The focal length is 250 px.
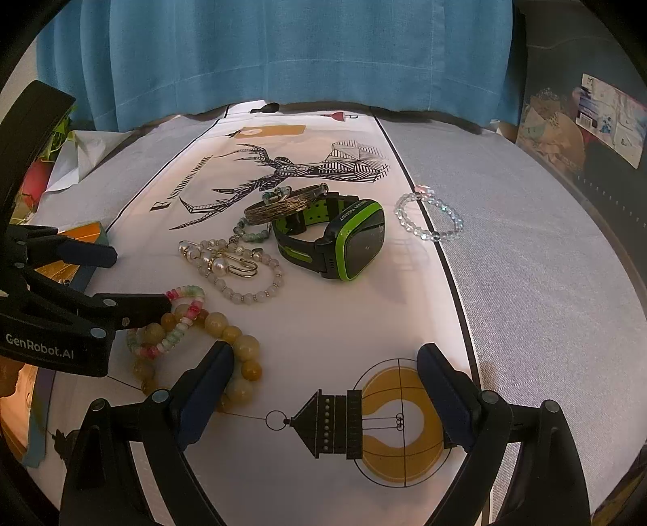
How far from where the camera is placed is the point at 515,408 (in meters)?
0.055

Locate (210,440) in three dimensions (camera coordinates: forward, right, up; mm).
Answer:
(89, -53, -78)

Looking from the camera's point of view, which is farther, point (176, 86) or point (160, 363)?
point (176, 86)

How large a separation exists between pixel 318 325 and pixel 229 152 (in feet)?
0.915

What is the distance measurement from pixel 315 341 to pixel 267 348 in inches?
0.99

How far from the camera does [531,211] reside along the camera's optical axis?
21.7 cm

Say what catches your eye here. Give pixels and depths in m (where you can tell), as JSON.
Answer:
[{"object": "blue curtain", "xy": [283, 53]}, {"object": "clear bead bracelet", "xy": [428, 216]}, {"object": "yellow bracelet", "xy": [239, 356]}, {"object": "watch", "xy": [348, 238], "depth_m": 0.125}]

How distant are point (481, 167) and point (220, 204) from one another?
340mm

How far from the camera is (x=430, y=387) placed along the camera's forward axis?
9.1 cm

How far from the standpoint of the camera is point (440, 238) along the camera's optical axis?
0.583ft

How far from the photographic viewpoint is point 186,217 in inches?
7.68

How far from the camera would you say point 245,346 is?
0.377 ft

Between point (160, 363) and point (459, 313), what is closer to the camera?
point (160, 363)

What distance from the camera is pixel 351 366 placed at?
116mm

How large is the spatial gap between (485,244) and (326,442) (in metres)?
0.184

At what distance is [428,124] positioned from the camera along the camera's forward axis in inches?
15.96

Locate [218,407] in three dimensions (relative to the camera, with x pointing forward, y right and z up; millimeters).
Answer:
(100, -51, -64)

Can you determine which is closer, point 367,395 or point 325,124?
point 367,395
